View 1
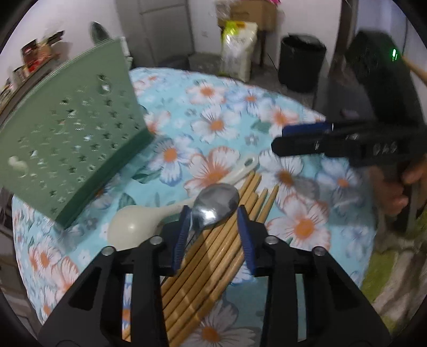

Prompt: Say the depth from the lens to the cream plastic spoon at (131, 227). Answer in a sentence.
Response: The camera is 11.9 cm from the cream plastic spoon at (131, 227).

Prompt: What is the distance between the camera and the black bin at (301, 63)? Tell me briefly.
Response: Around 91.6 cm.

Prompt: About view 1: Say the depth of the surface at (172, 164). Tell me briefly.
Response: 17.3 cm or so.

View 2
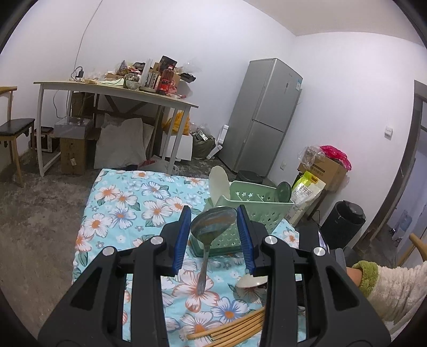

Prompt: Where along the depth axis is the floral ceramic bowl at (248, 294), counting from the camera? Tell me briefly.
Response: I'd estimate 23.1 cm.

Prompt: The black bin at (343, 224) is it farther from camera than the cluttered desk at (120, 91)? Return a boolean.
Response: true

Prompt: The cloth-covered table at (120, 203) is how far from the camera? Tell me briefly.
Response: Estimated at 33.2 cm.

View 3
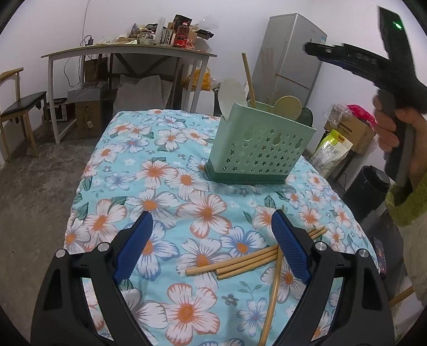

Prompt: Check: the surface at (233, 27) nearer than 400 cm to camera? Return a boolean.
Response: true

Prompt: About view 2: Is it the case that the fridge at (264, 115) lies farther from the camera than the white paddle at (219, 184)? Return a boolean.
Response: true

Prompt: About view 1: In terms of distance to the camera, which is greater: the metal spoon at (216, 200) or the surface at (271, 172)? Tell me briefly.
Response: The surface at (271, 172).

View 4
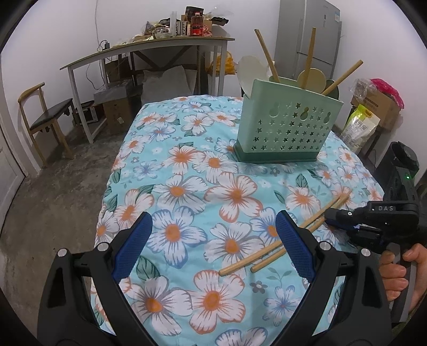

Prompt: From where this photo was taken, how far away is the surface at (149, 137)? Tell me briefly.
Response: 31.3 cm from the camera.

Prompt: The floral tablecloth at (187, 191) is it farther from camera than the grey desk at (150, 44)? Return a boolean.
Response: false

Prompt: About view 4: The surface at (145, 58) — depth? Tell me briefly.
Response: The camera is 148.9 cm from the surface at (145, 58).

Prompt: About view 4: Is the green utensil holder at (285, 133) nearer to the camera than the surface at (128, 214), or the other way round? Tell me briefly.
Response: That's the surface at (128, 214).

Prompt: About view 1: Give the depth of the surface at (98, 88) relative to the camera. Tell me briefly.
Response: 11.3 cm, roughly.

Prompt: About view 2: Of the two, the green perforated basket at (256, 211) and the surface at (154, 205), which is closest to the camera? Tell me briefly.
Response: I'd say the green perforated basket at (256, 211).

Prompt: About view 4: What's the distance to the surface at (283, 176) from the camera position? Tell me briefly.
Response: About 25.2 cm.

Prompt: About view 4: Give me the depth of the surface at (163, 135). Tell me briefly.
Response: Somewhere near 31.5 cm.

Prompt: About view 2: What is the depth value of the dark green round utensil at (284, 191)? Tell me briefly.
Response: I'd estimate 34.1 cm.

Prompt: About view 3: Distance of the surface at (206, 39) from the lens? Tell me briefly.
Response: Depth: 167.5 cm.

